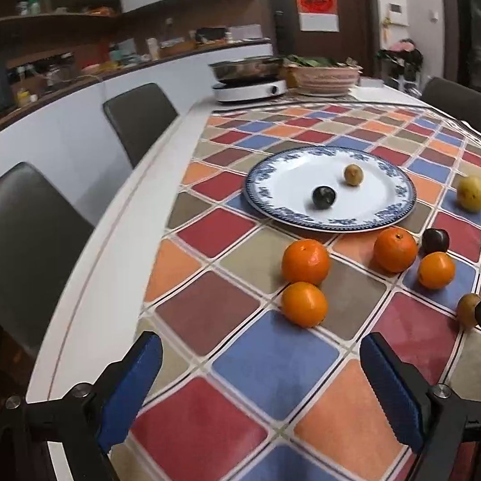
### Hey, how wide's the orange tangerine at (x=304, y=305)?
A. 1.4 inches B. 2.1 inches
A. 1.4 inches

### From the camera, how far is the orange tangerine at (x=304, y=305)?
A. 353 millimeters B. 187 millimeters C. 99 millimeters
B. 187 millimeters

